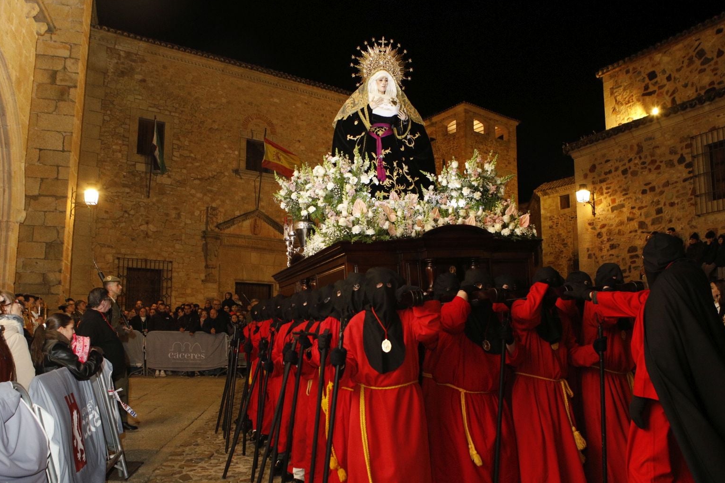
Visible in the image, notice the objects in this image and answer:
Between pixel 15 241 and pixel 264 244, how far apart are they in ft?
41.8

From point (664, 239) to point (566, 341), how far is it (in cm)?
179

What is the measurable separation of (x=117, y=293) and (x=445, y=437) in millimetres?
5595

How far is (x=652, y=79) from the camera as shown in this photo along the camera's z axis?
1545 cm

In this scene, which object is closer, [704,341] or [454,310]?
[704,341]

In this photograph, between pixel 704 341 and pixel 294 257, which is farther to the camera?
pixel 294 257

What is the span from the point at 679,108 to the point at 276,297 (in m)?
11.6

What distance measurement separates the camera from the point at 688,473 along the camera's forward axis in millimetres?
2788

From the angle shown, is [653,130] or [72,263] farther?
[72,263]

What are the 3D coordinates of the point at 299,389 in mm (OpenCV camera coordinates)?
(-617, 1457, 5394)

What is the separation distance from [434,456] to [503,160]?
95.7ft

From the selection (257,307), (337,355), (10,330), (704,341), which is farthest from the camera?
(257,307)

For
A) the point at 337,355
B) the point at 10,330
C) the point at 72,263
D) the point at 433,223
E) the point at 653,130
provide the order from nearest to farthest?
the point at 337,355, the point at 10,330, the point at 433,223, the point at 653,130, the point at 72,263

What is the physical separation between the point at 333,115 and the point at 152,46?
7648 mm

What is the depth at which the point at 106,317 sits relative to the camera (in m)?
7.33

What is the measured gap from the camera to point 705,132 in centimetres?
1321

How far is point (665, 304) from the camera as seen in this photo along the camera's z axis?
2.84 metres

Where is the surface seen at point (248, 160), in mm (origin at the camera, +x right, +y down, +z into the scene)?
(-4585, -3267, 22604)

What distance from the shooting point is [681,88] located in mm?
14719

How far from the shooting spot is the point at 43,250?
9870mm

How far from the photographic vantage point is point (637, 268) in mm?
14129

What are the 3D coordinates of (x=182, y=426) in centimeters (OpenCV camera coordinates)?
(-265, 273, 810)

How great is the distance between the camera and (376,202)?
6.17m
